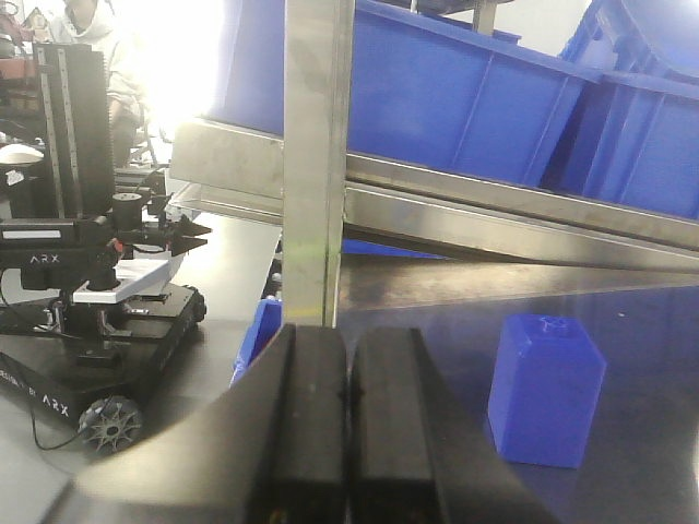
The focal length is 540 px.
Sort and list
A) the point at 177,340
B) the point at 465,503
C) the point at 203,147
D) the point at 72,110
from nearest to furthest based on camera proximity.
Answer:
the point at 465,503
the point at 203,147
the point at 72,110
the point at 177,340

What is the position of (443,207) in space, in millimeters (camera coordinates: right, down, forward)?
(115, -33, 574)

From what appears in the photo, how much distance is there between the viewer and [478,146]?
0.667m

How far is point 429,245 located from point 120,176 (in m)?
1.177

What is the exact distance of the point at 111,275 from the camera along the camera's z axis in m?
1.198

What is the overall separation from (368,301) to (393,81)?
0.286m

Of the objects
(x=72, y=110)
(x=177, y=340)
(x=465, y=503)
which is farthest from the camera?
(x=177, y=340)

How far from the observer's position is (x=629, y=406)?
35.7cm

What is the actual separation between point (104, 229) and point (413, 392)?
3.892ft

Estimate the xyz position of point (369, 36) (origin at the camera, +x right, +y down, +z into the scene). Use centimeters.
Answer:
(3.7, -22.8, 60.9)

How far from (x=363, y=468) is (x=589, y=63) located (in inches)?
32.28

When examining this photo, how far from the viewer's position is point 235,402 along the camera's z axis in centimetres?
8.3

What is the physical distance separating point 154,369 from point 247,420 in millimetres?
1537

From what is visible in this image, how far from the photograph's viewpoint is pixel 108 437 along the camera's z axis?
134.6cm

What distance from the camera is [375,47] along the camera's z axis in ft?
2.013

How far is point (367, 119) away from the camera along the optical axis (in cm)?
64.3

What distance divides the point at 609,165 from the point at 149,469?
67.2cm

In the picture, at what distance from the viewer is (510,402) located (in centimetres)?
29.0

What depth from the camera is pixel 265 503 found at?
0.065m

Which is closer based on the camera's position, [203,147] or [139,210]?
[203,147]

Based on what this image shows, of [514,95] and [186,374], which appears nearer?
[514,95]

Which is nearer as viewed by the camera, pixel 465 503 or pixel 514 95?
pixel 465 503

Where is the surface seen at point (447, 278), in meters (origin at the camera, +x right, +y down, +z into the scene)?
(0.110, 0.040, 0.535)
